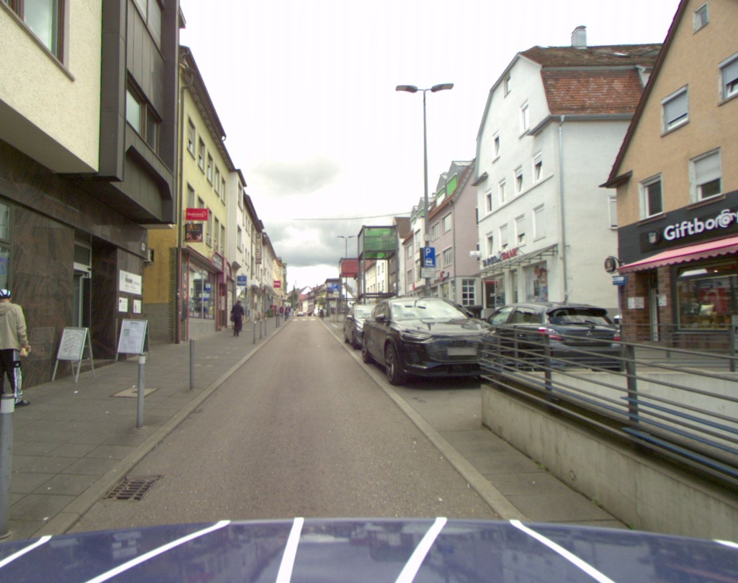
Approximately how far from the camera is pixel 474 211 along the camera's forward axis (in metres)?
36.8

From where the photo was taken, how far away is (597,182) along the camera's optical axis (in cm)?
2270

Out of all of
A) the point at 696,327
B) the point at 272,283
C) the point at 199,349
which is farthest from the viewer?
the point at 272,283

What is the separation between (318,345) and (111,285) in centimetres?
839

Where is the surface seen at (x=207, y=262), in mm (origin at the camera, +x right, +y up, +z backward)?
(-7249, 1272, -17642)

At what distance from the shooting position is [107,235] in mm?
9169

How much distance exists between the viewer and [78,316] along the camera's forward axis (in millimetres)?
9235

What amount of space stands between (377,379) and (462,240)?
29008 mm

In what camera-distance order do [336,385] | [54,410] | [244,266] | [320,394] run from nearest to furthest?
[54,410] < [320,394] < [336,385] < [244,266]

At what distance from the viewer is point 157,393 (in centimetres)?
725

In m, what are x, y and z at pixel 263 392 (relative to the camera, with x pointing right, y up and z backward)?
(-2.08, -1.95, -7.84)

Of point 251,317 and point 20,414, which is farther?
point 251,317

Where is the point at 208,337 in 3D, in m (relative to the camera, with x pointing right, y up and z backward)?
(-7.51, -2.12, -18.40)

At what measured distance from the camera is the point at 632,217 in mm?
17854

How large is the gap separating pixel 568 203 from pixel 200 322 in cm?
1841

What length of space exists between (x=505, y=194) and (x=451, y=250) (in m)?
10.4

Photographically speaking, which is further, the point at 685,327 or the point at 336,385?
the point at 685,327

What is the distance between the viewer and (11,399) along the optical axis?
16.6 ft

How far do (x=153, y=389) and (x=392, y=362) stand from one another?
4.59 meters

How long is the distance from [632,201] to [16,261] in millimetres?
19607

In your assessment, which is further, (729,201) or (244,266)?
(244,266)

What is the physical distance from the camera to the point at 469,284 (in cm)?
3654

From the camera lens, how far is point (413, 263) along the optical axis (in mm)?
50613
